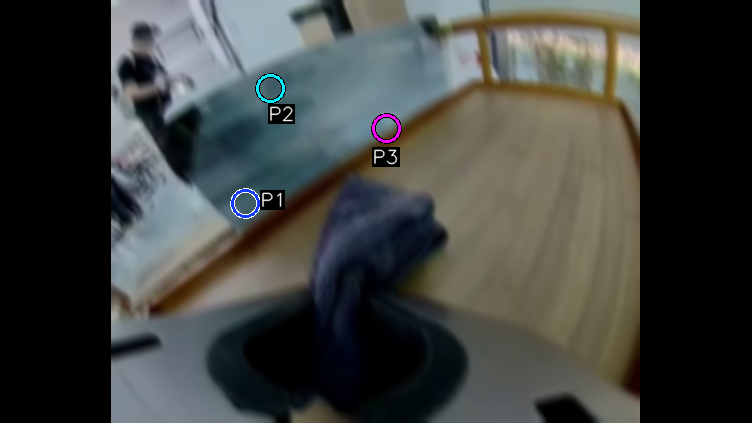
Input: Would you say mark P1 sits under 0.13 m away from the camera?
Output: No.
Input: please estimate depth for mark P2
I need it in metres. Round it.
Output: The distance between the camera and mark P2 comes out to 0.17 m.
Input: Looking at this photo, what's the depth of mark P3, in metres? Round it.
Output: The depth of mark P3 is 0.32 m.
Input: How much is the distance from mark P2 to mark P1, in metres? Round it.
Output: A string stretched from mark P2 to mark P1 would measure 0.15 m.
